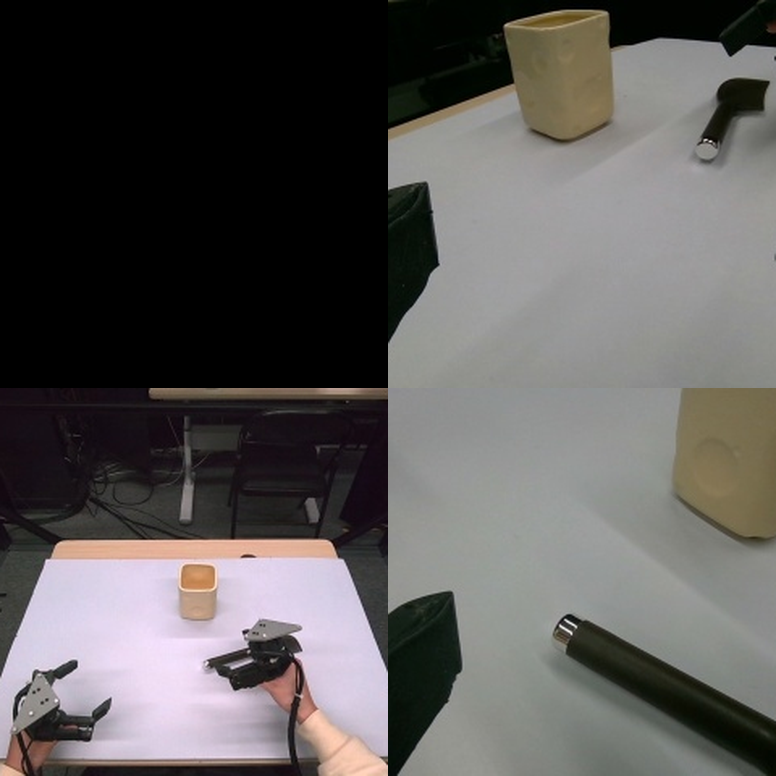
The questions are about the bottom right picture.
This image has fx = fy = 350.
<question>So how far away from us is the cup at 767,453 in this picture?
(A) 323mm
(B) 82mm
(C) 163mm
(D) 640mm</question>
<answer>(C)</answer>
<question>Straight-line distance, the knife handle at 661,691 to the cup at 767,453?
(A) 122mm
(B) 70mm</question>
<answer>(A)</answer>
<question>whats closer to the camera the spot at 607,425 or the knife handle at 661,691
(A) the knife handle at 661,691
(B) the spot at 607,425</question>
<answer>(A)</answer>
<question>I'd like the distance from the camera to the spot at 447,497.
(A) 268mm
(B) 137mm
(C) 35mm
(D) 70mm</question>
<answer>(A)</answer>
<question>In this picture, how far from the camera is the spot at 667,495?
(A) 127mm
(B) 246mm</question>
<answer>(B)</answer>
